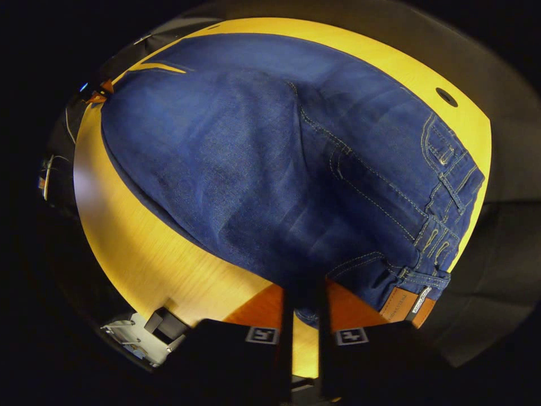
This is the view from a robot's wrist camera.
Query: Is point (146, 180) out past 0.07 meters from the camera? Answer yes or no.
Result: yes
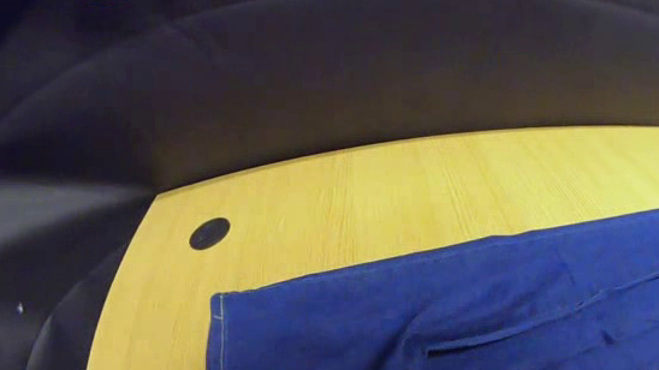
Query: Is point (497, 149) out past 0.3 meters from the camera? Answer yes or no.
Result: yes
